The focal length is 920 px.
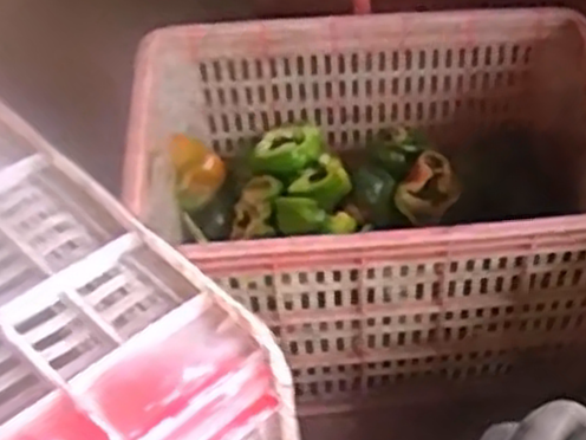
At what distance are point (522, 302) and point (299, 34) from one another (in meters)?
0.475

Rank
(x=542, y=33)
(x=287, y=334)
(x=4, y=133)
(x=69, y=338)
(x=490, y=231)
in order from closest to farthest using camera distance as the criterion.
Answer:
(x=69, y=338)
(x=4, y=133)
(x=490, y=231)
(x=287, y=334)
(x=542, y=33)

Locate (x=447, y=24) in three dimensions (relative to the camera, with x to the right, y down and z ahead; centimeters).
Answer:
(19.8, -25.0, 117.1)

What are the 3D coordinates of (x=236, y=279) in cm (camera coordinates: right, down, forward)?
(-5.3, 5.8, 89.3)

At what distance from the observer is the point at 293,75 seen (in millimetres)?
1237

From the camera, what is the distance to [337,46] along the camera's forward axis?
120.6 centimetres

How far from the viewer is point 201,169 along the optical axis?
1.229 metres

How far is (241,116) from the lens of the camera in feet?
4.194

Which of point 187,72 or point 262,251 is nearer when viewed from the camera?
point 262,251

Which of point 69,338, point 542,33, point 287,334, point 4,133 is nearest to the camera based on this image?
point 69,338

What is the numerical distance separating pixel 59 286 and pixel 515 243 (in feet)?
1.589

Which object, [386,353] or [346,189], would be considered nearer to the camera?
[386,353]

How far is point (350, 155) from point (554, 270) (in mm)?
462

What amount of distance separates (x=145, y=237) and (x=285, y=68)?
723 mm

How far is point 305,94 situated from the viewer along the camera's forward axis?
1.254m

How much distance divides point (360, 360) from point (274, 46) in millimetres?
439

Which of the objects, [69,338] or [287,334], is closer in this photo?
[69,338]

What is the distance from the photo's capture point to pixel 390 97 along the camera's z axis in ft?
4.079

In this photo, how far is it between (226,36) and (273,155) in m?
0.163

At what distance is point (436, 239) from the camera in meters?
0.848

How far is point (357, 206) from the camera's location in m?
1.168

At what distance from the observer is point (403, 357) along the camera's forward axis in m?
1.002

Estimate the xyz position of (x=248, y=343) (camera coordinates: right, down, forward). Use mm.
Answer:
(-23, 65, 486)
